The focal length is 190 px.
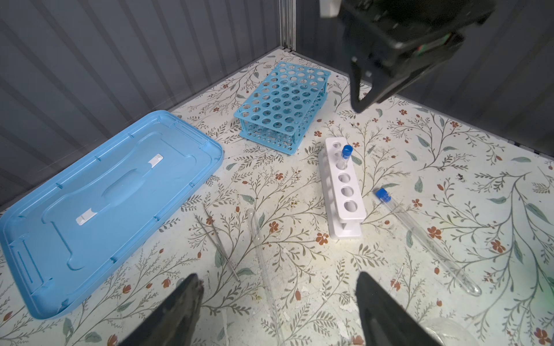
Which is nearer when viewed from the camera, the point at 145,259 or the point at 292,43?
the point at 145,259

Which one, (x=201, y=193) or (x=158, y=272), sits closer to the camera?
(x=158, y=272)

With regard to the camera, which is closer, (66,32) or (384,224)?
(384,224)

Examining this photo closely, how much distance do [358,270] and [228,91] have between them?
0.481 m

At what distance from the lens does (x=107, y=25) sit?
366 mm

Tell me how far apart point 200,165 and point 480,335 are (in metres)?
0.451

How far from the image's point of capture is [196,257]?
290 mm

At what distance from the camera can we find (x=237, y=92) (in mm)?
513

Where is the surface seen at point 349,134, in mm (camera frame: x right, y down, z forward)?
(149, -74, 402)

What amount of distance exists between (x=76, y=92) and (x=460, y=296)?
0.703 metres

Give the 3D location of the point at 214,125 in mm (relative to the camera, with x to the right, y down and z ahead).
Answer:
(-146, -103, 449)

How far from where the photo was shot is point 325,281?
0.261m

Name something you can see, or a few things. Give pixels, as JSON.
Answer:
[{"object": "clear slim pipette", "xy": [263, 270]}]

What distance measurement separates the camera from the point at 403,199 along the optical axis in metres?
0.317

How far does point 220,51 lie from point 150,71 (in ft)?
0.623

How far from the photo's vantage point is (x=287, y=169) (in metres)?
0.365

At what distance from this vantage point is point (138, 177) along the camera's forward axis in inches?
14.65

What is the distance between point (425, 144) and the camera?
1.230ft
